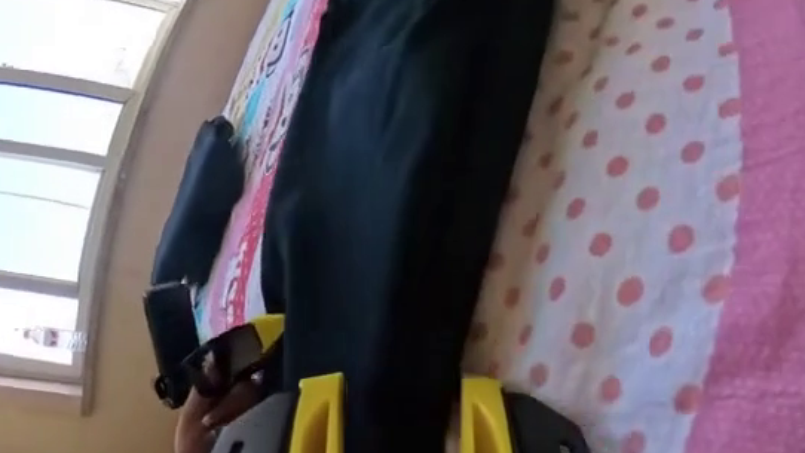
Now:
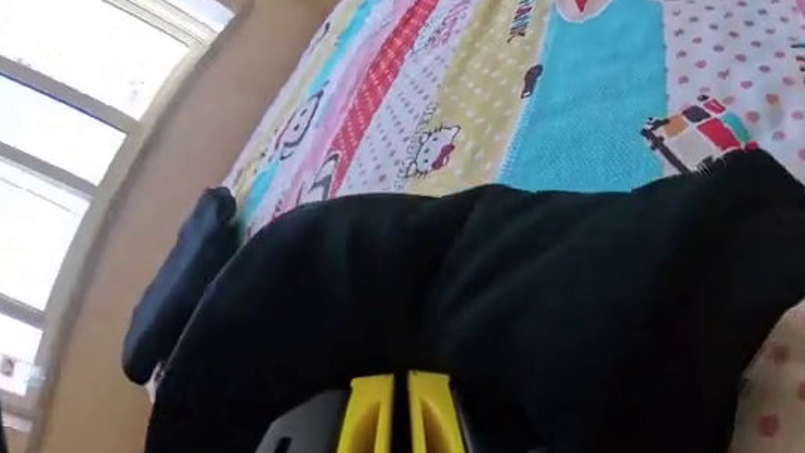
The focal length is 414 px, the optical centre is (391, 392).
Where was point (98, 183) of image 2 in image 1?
[105, 153]
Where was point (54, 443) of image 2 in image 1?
[105, 400]
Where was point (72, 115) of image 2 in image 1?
[66, 99]
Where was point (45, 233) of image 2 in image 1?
[64, 210]
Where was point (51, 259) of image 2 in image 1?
[74, 232]
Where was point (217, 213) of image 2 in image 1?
[216, 134]
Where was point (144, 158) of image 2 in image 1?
[144, 120]
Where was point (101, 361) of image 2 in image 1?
[136, 316]
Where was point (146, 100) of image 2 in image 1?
[134, 68]
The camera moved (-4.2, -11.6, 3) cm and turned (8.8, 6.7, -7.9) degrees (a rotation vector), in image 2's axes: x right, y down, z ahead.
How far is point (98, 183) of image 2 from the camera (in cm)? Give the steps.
Same point in image 1: (105, 153)
Lens distortion: too large to triangulate
Depth ≈ 124.8 cm
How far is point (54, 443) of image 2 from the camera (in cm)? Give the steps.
Same point in image 1: (105, 400)
Lens distortion: too large to triangulate
Depth ≈ 123.4 cm
